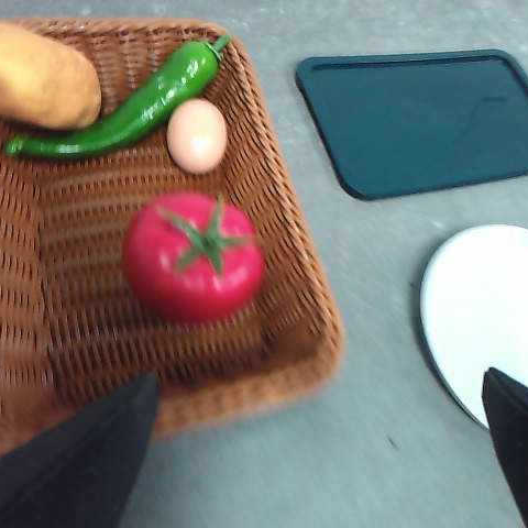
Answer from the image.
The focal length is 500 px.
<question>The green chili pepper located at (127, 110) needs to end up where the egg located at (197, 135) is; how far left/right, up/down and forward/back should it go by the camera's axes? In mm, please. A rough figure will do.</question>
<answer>right 52 mm; down 20 mm; back 7 mm</answer>
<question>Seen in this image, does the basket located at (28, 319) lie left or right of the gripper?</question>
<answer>left</answer>
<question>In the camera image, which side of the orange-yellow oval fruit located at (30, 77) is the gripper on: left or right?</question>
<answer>right</answer>
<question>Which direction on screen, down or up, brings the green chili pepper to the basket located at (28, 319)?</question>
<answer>down</answer>
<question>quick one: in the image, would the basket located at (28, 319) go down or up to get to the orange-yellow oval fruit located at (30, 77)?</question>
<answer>up</answer>
